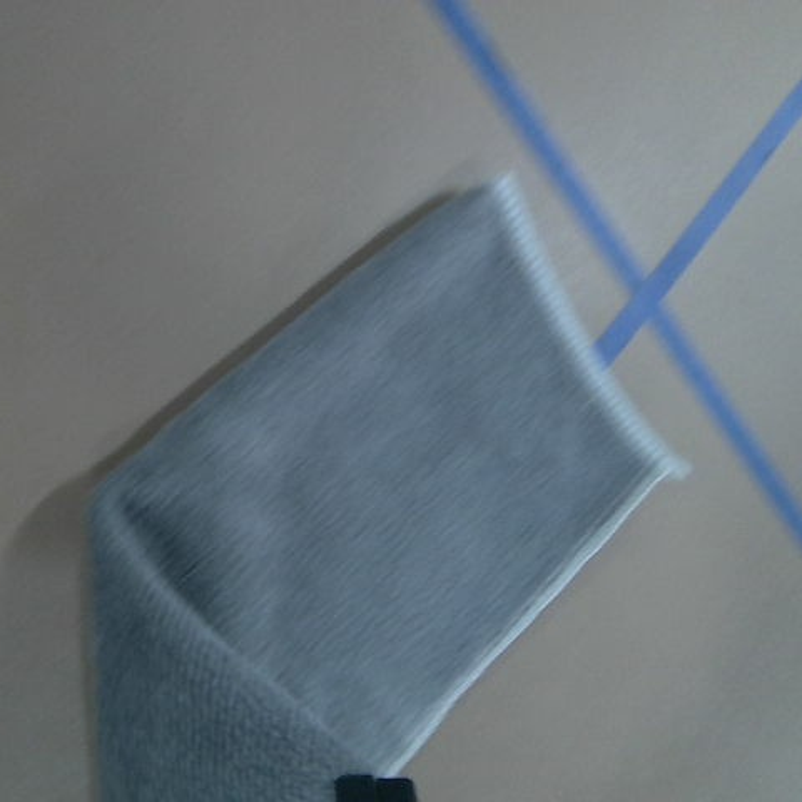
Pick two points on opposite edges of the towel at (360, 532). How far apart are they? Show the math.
Physical size: about 19.5 cm
Edges: (99, 747), (590, 344)
Size in pixels = sqrt((590 - 99)^2 + (747 - 344)^2) = 635 px
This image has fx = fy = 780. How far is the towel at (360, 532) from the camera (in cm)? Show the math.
Depth = focal length * physical size / size in pixels = 780 * 19.5 / 635 = 24.0 cm
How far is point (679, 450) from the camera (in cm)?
28.0
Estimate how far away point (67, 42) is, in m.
0.199
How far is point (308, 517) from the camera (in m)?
0.225
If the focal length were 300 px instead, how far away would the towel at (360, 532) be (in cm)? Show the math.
Depth = focal length * physical size / size in pixels = 300 * 19.5 / 635 = 9.2 cm
